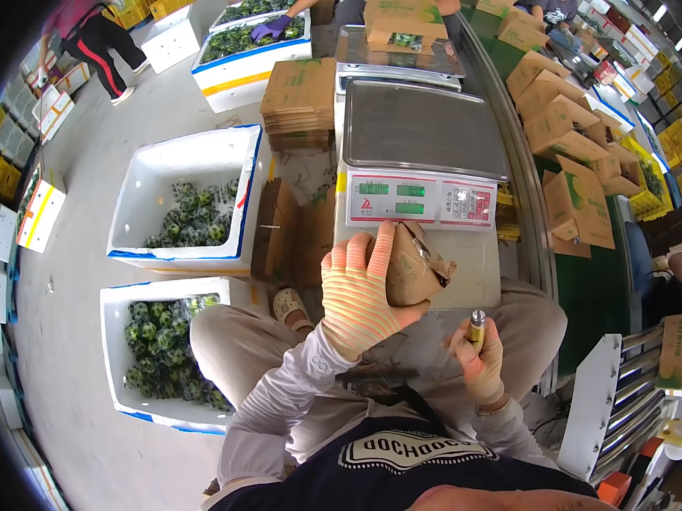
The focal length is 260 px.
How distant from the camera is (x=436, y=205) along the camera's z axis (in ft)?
1.590

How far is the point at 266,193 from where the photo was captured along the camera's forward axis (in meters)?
0.681

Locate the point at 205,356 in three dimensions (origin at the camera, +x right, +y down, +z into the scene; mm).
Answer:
(-207, 149, 334)

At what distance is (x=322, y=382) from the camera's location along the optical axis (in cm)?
29.0

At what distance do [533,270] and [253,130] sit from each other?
79.2cm

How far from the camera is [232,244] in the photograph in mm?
548

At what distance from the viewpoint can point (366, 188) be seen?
484mm

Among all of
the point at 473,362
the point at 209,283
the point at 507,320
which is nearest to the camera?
the point at 473,362

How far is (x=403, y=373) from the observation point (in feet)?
2.476

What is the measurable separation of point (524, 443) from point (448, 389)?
0.757 feet

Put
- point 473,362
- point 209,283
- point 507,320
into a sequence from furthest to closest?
point 209,283 > point 507,320 > point 473,362

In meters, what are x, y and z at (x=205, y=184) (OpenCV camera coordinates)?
(-0.522, -0.268, 0.877)

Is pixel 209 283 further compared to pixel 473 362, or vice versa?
pixel 209 283

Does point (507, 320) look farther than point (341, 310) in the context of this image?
Yes

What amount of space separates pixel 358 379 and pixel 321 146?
33.05 inches

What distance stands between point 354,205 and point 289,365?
313mm

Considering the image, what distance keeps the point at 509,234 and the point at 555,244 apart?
1.388 feet

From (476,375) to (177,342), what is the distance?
0.761 metres

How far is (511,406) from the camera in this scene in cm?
27.9

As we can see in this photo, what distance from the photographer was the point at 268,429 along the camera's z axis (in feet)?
0.951

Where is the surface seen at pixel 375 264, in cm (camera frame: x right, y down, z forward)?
(3.9, 1.1, 29.3)

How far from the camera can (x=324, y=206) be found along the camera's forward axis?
2.480 feet
